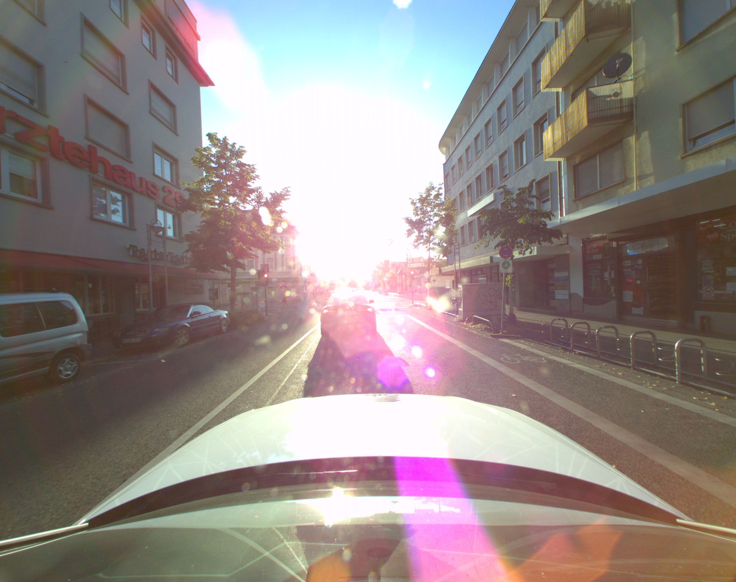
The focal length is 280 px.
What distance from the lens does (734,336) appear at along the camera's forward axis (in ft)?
22.3

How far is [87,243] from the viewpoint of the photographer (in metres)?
10.5

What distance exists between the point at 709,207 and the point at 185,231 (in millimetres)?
22272

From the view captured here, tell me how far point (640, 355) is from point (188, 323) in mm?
12138

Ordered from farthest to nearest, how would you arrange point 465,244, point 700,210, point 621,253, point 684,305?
point 465,244
point 621,253
point 684,305
point 700,210

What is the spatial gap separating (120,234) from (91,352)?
8.65m

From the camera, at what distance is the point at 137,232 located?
12.9m

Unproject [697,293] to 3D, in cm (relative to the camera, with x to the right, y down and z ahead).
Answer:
(919, 12, 780)

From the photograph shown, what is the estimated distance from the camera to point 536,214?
8.84 meters

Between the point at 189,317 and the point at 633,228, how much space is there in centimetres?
1512

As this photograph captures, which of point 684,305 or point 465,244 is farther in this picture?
point 465,244

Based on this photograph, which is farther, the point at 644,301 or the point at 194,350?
the point at 644,301

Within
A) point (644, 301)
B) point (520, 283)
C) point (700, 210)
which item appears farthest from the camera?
point (520, 283)

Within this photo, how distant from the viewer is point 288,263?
45.8 m

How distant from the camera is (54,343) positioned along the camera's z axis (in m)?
5.18

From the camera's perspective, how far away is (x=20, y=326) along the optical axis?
5047 millimetres

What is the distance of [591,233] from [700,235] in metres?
3.67

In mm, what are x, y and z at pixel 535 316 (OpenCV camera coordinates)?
(7304, 1198, 12375)

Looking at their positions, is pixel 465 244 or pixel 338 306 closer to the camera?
pixel 338 306

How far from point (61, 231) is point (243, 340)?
24.6ft

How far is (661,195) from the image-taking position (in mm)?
7430

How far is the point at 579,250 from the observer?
11.9m

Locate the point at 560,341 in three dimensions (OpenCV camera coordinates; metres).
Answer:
(4.98, 1.37, 7.30)
